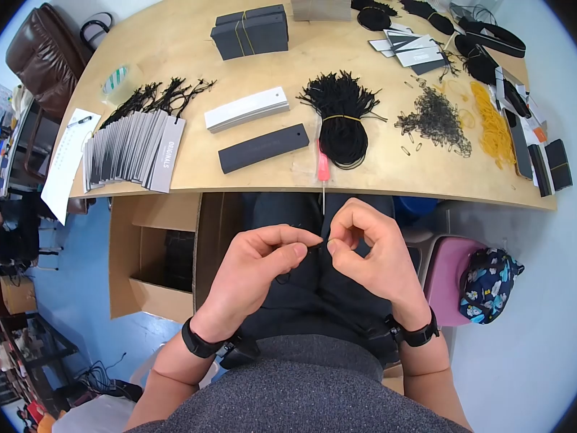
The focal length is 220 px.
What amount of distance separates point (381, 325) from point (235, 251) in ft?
0.698

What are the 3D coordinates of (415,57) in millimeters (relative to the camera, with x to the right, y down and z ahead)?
(253, -317, 302)

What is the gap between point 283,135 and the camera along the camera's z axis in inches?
11.39

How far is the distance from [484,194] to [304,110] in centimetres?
33.9

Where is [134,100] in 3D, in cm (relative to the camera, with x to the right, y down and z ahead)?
(-32.0, -24.6, 33.4)

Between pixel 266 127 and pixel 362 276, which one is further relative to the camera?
pixel 266 127

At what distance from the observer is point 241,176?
0.303 meters

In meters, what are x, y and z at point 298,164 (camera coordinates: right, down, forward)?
(0.014, -0.071, 0.298)

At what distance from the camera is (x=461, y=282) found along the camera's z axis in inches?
19.16

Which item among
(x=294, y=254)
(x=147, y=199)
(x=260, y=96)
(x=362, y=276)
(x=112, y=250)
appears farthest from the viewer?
(x=147, y=199)

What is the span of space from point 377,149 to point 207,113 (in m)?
0.260

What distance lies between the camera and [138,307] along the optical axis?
2.223ft

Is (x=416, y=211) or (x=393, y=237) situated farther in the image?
(x=416, y=211)

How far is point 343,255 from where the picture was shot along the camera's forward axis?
19.6 cm

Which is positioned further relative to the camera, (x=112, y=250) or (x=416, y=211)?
(x=416, y=211)

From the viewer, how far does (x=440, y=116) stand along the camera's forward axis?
0.965 ft

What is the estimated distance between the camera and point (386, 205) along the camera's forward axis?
15.66 inches

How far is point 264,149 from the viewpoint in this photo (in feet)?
0.955

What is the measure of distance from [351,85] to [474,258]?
60.0 cm

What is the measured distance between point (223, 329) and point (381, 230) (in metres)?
0.197

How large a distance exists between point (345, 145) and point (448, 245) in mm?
493

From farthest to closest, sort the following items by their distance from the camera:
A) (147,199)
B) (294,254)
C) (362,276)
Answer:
(147,199) → (294,254) → (362,276)

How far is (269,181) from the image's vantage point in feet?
0.983
